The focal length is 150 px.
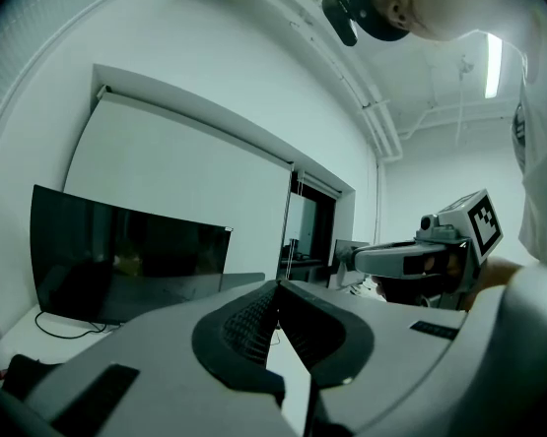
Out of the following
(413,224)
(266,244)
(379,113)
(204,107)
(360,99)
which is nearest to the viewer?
(204,107)

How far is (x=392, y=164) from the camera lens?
2.429m

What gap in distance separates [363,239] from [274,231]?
142.8 cm

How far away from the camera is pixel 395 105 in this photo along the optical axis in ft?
6.025

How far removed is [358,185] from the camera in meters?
1.707

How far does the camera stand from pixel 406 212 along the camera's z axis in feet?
7.185

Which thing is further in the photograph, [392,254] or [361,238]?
[361,238]

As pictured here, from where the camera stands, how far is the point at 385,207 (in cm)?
246.0

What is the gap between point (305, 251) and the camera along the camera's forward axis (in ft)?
5.144

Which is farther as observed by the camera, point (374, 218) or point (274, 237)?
point (374, 218)

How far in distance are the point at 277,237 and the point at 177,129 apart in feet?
3.077

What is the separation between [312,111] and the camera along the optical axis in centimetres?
112.6

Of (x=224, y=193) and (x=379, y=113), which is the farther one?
(x=379, y=113)

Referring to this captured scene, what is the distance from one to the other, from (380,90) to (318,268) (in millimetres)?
2958

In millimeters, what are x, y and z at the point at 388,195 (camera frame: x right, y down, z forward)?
(2269, -439, 2465)

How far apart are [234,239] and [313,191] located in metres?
1.042

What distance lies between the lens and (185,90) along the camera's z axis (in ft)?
1.687

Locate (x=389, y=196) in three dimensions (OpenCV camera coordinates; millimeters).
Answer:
(2275, -417, 2445)

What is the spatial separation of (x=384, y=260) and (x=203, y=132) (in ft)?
3.133

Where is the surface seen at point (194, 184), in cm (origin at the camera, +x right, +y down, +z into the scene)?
(-42.0, -17.8, 72.9)

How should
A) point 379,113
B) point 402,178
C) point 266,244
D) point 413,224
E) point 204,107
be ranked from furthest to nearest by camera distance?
point 402,178 > point 413,224 > point 379,113 > point 266,244 > point 204,107

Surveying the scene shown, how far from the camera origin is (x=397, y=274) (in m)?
0.119

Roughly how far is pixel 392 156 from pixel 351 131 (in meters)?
1.350
